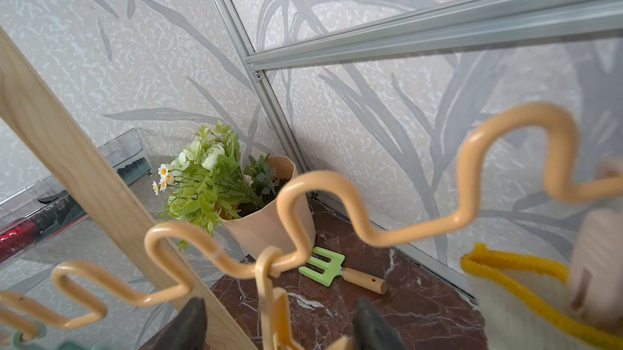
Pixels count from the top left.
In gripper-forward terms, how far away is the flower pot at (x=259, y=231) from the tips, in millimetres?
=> About 345 mm.
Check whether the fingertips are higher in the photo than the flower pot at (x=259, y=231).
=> No.
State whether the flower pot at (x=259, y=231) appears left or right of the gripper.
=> For the flower pot at (x=259, y=231), it's left.
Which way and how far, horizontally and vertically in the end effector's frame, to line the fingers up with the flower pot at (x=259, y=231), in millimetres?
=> It's 35 mm left and 272 mm down in the gripper's frame.
